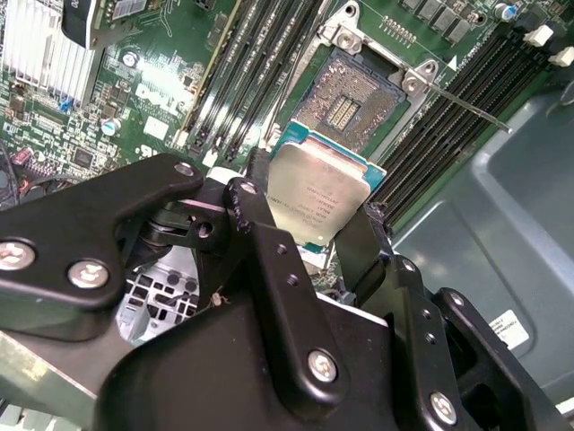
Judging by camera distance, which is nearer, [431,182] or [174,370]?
[174,370]

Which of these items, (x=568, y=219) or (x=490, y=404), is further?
(x=568, y=219)

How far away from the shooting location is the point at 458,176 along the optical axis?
0.237 metres

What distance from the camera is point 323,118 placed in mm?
216

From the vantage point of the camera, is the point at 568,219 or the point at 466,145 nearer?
the point at 568,219

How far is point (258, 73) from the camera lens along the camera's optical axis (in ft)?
0.662

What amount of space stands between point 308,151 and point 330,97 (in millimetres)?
88

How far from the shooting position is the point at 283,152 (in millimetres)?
136

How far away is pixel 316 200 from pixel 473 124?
0.134 meters

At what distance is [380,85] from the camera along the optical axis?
205 mm

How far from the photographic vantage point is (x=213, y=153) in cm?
21.8

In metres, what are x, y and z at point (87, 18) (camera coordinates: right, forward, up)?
(-0.072, 0.127, 0.071)

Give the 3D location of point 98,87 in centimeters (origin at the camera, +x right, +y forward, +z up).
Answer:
(-11.1, 20.9, 7.5)

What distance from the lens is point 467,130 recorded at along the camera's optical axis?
22.0cm

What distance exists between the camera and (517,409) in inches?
3.23

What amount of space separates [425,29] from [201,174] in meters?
0.157

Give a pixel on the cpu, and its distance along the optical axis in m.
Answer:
(318, 201), 0.149 m

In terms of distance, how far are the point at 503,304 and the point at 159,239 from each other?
164mm
